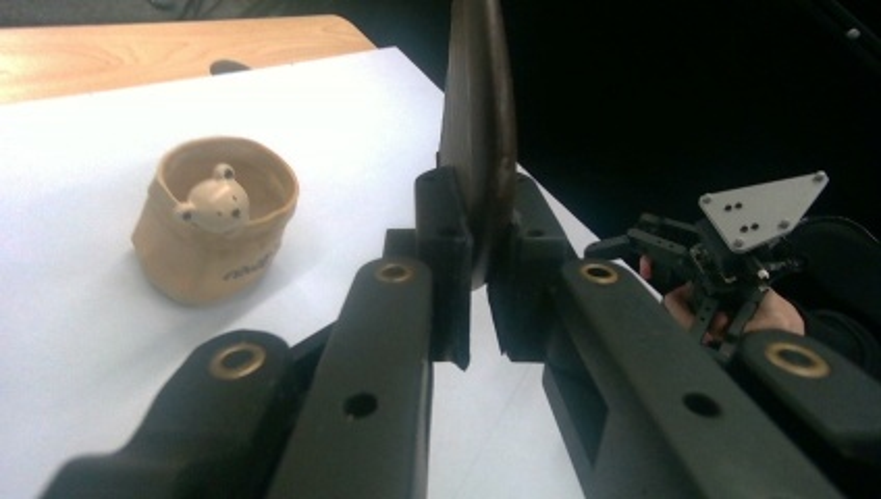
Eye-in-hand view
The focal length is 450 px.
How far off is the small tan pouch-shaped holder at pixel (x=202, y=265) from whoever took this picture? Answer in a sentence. In this image, the depth of the small tan pouch-shaped holder at pixel (x=202, y=265) is roughly 25.2 cm.
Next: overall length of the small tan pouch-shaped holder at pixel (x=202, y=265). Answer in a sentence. End to end, the small tan pouch-shaped holder at pixel (x=202, y=265) spans about 10.5 cm.
